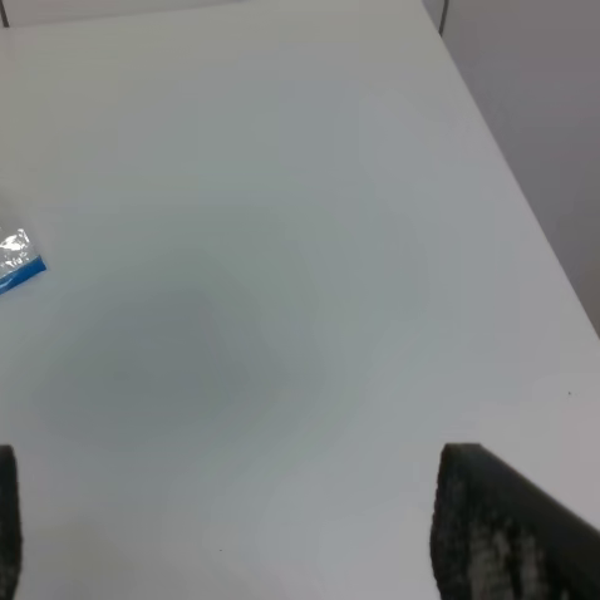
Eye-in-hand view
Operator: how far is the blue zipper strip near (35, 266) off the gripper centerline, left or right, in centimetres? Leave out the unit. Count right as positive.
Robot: -9.8
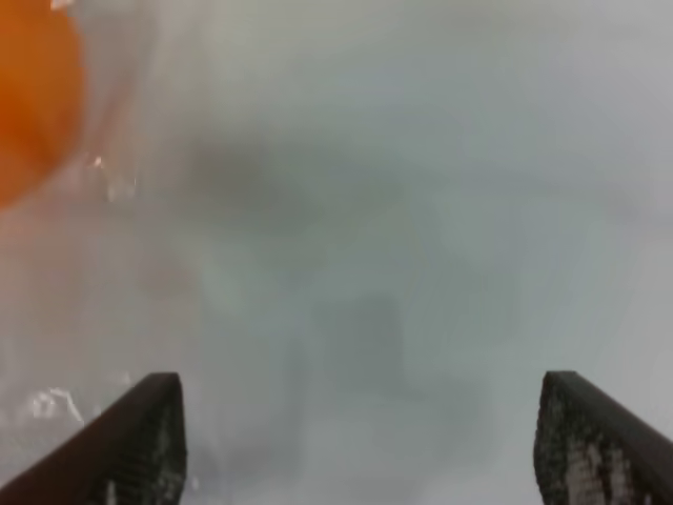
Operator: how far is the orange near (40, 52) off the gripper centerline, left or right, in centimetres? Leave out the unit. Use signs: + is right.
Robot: -7.7
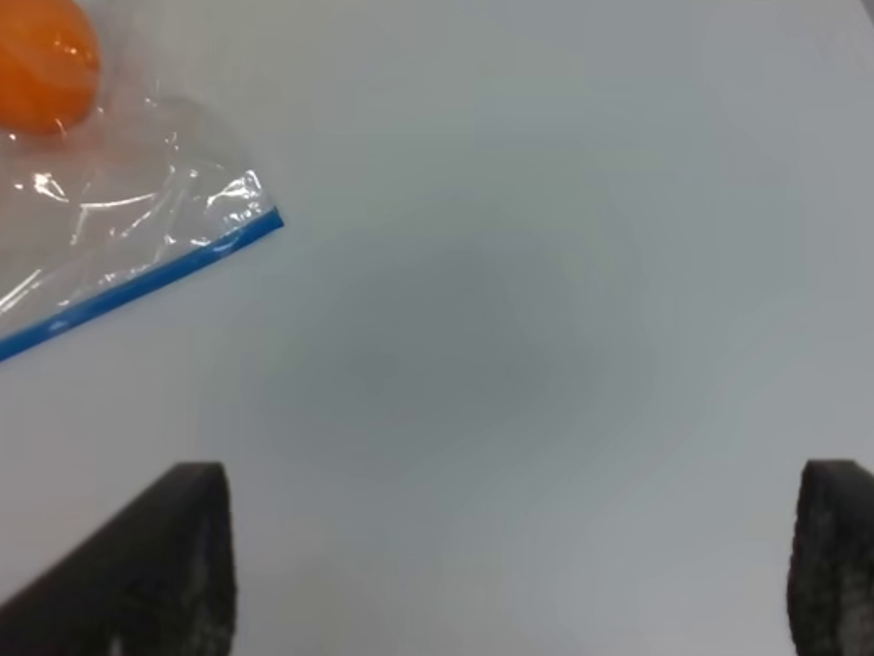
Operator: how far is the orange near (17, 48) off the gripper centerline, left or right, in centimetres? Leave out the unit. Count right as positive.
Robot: -20.7
